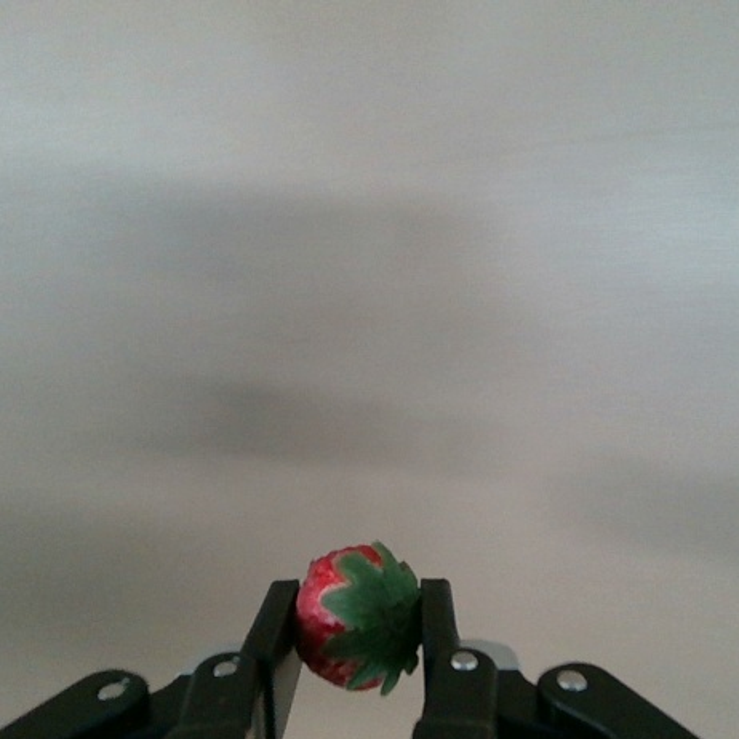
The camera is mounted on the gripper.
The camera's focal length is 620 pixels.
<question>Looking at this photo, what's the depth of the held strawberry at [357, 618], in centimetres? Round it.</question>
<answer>14 cm</answer>
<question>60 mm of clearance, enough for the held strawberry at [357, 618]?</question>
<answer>yes</answer>
